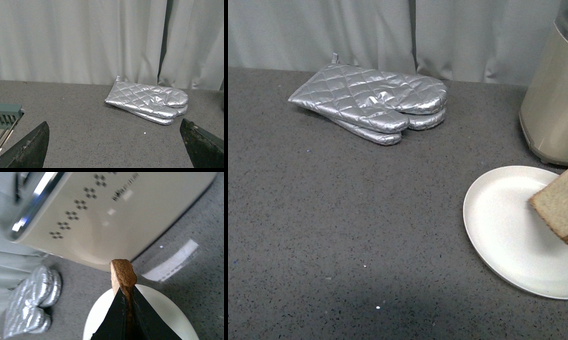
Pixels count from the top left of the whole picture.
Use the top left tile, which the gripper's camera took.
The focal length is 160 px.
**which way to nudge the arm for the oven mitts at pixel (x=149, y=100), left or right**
right

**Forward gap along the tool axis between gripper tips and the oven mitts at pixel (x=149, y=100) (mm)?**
356

